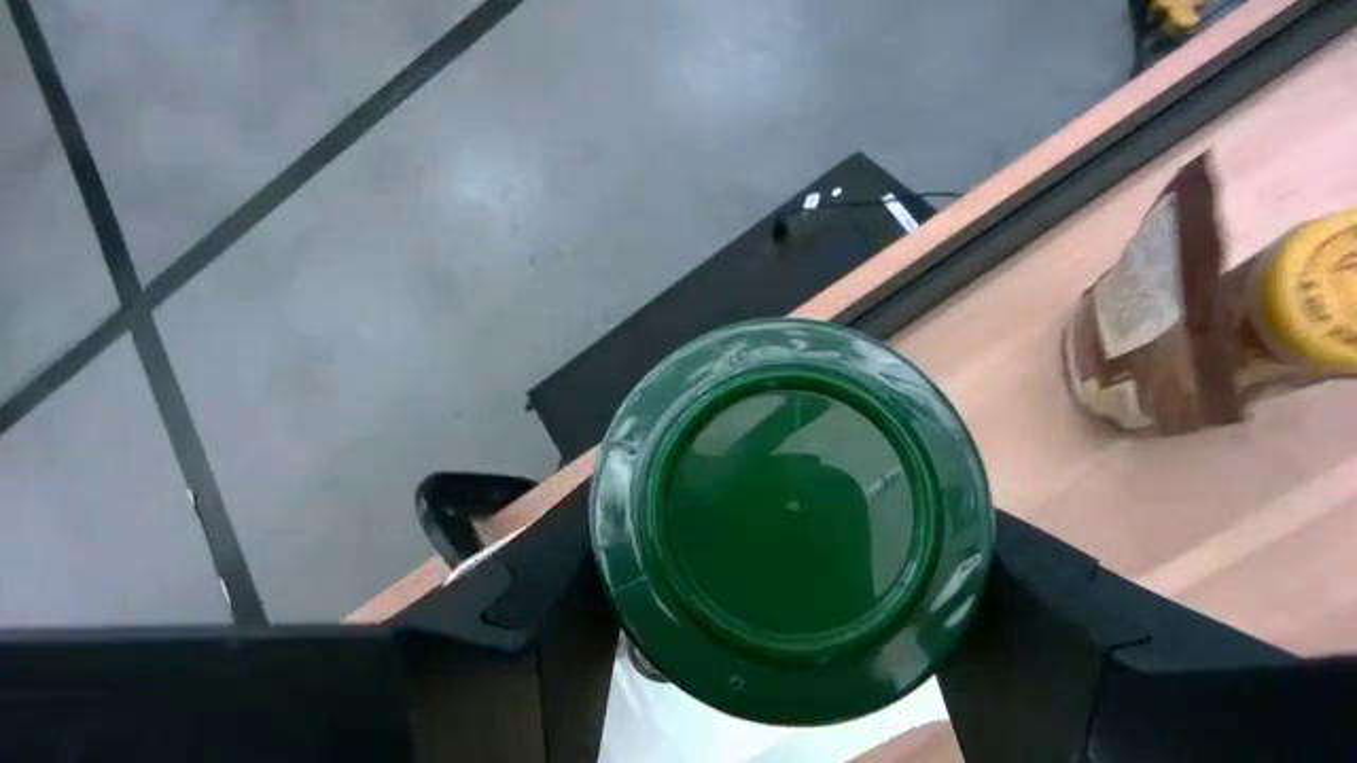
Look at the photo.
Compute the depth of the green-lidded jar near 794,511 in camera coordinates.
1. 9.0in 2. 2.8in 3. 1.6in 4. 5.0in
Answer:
2
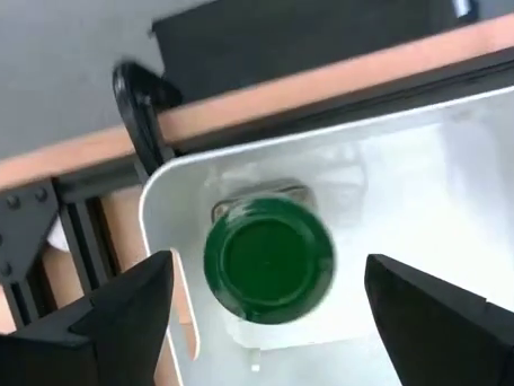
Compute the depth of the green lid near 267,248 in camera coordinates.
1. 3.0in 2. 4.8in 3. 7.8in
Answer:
2
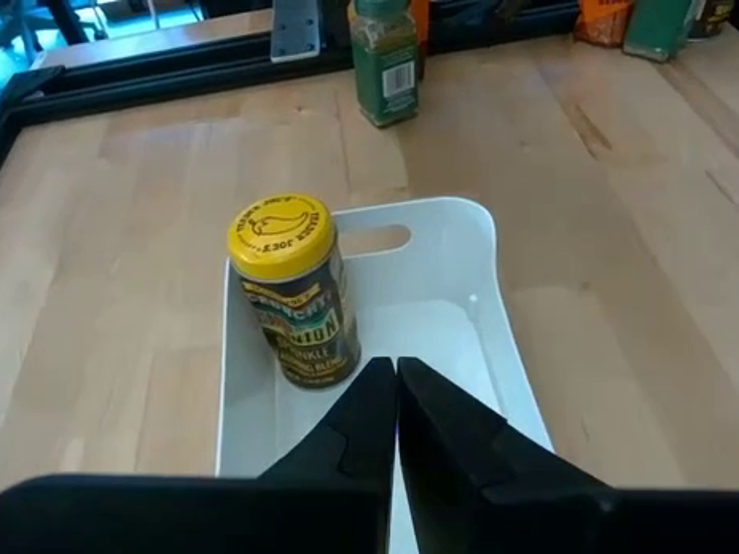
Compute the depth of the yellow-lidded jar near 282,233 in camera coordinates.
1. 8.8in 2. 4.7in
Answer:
1
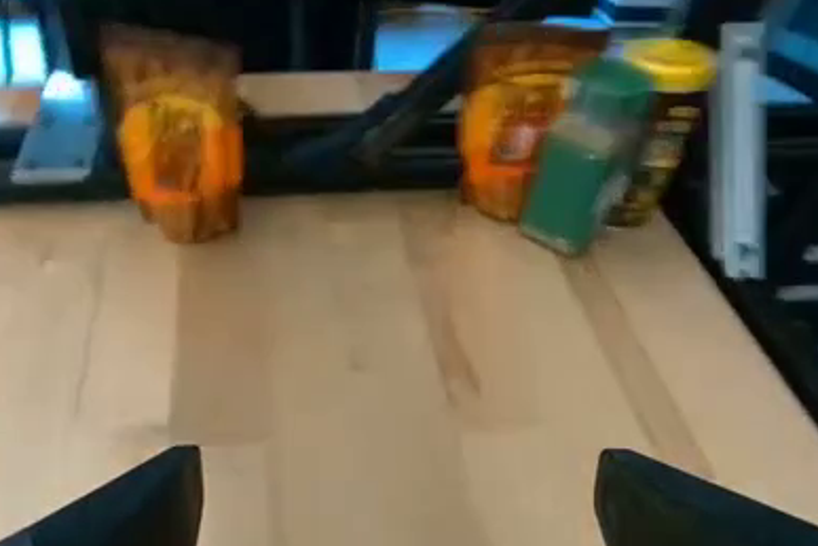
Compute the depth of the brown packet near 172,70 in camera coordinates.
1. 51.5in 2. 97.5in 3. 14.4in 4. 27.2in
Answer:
3
